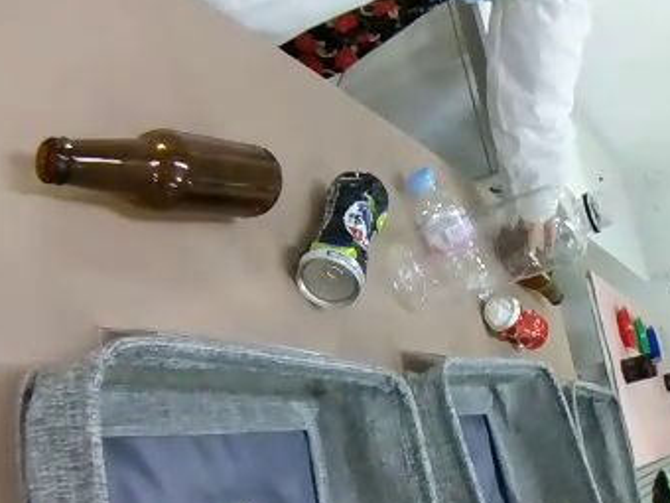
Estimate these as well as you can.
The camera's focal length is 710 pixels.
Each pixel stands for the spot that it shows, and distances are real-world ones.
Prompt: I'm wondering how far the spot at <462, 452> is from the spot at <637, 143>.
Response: The distance is about 295.0 centimetres.

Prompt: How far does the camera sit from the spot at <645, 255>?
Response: 344.4 centimetres or so.

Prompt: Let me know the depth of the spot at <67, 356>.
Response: 38.4 centimetres.

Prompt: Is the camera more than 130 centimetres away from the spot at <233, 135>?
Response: no

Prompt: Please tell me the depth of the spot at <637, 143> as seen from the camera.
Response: Approximately 310.5 centimetres.

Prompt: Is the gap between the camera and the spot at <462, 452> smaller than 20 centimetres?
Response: no

